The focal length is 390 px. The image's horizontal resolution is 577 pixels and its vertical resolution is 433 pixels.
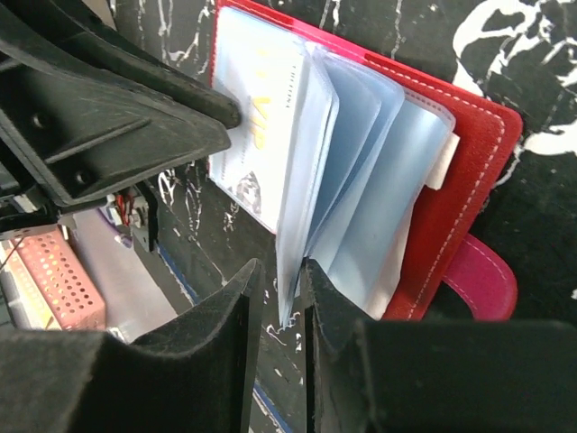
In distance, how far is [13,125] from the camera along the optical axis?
0.16 meters

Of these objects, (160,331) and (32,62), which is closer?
(160,331)

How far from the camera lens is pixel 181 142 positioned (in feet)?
0.58

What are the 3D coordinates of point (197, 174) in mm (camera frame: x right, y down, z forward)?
(-62, -29, 273)

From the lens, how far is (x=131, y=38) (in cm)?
29.7

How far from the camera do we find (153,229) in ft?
1.25

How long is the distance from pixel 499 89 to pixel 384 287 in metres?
0.08

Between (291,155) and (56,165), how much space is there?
0.347ft

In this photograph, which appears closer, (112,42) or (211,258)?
(112,42)

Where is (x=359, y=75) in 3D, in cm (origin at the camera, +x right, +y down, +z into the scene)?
(2.4, -4.8, 13.2)

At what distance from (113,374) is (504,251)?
0.390 ft

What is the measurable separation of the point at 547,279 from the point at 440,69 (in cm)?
7.2

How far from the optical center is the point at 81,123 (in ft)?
0.57

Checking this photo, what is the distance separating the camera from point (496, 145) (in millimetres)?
110

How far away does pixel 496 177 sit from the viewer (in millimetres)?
113

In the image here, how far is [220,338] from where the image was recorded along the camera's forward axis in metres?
0.07
